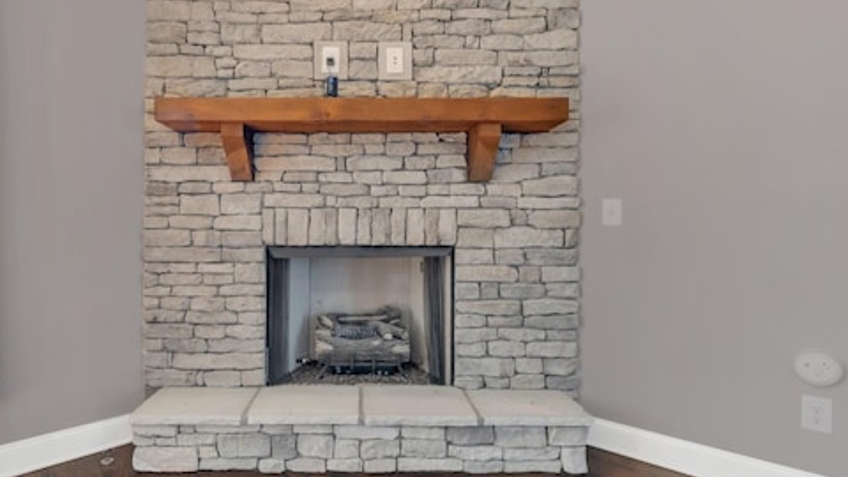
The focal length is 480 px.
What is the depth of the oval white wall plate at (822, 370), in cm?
168.9
